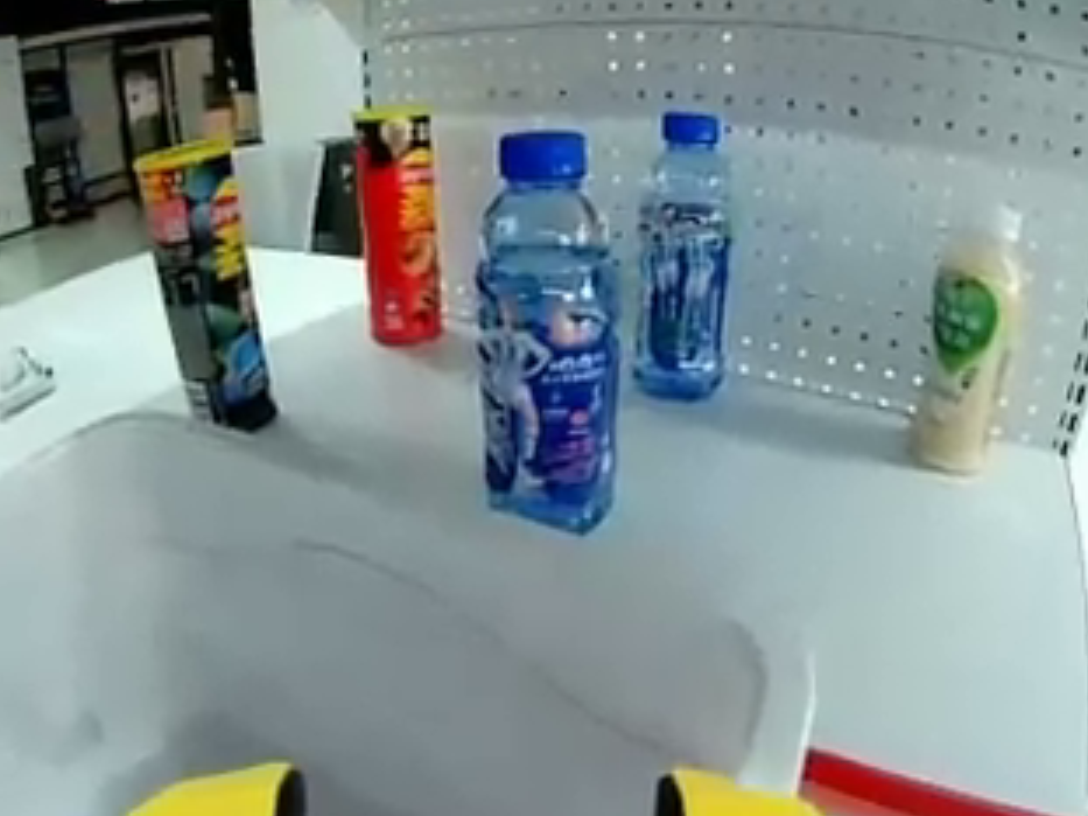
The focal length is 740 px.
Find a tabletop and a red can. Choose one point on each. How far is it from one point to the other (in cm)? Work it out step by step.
Tabletop: at (946, 597), depth: about 32.4 cm
Red can: at (397, 225), depth: about 61.2 cm
Gap across the image: about 40.9 cm
Depth gap = 61.2 - 32.4 = 28.8 cm
Total distance = sqrt(gap across the image^2 + depth gap^2) = sqrt(40.9^2 + 28.8^2) = 50.0 cm
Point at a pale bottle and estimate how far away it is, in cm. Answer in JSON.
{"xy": [963, 358], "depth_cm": 39.1}
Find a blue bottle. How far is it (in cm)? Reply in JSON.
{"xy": [547, 330], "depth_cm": 33.2}
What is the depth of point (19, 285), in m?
4.610
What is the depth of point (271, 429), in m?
0.527
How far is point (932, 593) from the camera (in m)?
0.328
